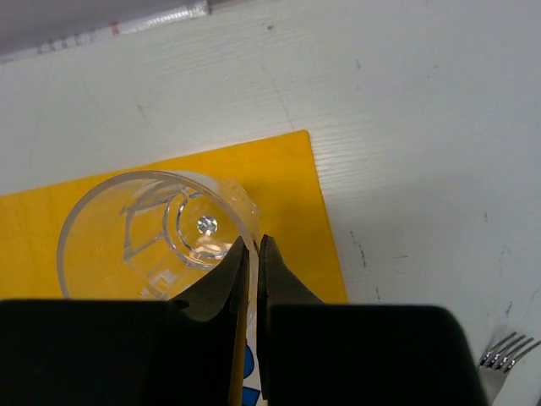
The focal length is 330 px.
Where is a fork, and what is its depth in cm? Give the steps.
Pixel: (499, 359)
Opposite edges: (487, 350), (510, 369)
Span in the image = sqrt((510 - 487)^2 + (369 - 350)^2) = 30 px
True span: about 2.4 cm
Depth = focal length * true span / span in the image = 330 * 2.4 / 30 = 26.4 cm
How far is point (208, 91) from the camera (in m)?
0.29
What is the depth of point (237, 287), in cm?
8.9
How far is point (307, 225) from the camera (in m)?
0.28
